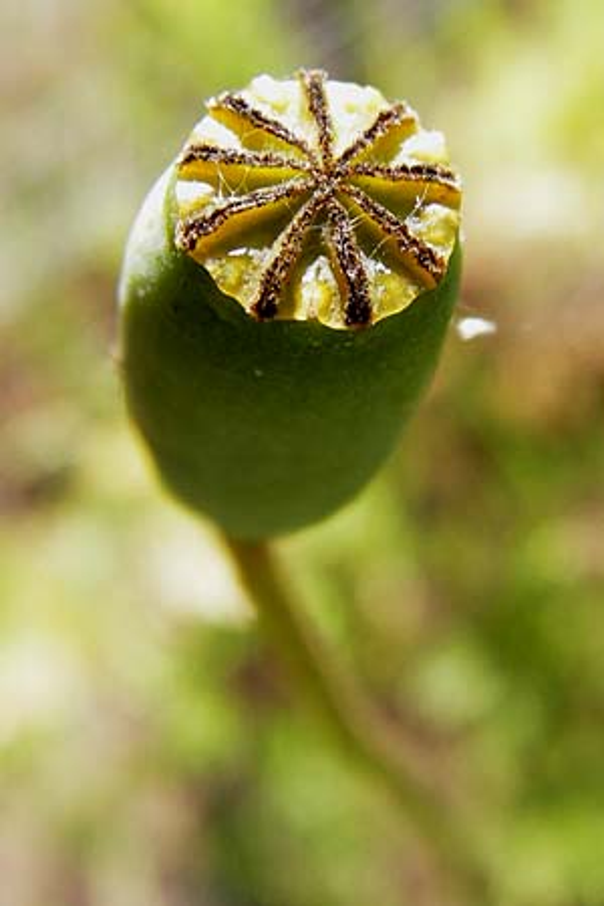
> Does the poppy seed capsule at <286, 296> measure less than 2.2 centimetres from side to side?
yes
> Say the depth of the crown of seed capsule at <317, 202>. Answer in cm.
Roughly 6.8 centimetres.
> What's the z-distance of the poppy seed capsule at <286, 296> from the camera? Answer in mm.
Its depth is about 67 millimetres.
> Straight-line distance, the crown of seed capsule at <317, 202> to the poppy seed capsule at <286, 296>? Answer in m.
Best guess: 0.004 metres.
